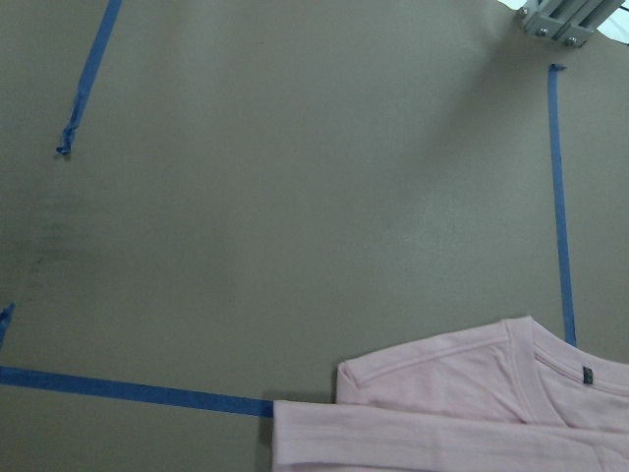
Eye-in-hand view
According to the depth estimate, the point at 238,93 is 366 mm from the camera.
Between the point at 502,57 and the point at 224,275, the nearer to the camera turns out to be the point at 224,275.
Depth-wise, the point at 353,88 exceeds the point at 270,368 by 88 mm.
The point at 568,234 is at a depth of 389 mm.
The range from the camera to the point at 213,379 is 294 mm.
